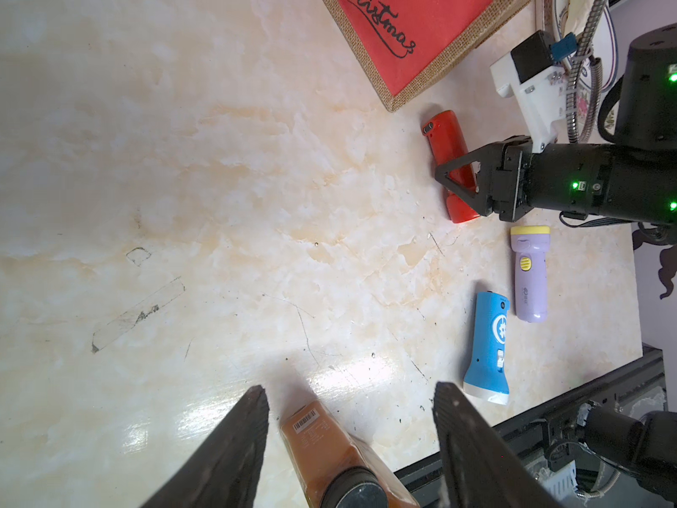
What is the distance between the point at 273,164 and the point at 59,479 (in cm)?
26.2

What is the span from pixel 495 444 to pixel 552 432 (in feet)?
1.566

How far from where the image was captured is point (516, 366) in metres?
0.395

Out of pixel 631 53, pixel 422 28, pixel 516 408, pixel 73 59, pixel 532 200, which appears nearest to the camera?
pixel 631 53

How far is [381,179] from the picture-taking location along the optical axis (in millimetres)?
313

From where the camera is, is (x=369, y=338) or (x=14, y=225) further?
(x=369, y=338)

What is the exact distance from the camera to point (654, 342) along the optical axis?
596 millimetres

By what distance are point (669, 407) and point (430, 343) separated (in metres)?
0.678

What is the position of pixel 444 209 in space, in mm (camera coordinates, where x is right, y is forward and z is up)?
(133, 349, 53)

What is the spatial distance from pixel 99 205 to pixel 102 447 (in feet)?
0.532

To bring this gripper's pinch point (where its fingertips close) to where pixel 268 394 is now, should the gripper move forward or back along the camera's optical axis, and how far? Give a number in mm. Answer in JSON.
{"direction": "forward", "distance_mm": 162}

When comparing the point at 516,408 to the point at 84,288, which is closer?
the point at 84,288

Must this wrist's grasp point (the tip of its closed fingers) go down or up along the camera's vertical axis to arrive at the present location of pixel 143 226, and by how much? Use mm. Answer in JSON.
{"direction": "up", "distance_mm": 68}

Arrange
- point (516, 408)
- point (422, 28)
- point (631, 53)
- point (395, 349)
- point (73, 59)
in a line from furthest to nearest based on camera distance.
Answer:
point (516, 408)
point (395, 349)
point (422, 28)
point (73, 59)
point (631, 53)

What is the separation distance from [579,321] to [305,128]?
524 mm

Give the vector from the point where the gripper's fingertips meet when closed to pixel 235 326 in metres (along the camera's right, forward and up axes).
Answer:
(-0.092, 0.152, -0.011)

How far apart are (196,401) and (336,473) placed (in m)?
0.124

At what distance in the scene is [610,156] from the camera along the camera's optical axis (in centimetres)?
21.6

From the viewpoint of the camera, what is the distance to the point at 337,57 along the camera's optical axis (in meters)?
0.294

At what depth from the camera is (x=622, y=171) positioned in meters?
0.211

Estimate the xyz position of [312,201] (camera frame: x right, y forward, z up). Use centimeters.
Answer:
(-2.5, 27.9, 4.9)

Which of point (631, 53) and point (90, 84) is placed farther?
point (90, 84)

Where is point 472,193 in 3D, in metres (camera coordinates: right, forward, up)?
(0.148, 0.305, 0.063)

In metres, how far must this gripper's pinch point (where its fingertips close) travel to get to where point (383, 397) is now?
0.234

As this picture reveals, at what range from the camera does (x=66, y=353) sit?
20.5 centimetres

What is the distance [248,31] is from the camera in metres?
0.258

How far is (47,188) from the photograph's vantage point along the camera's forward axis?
20.2 cm
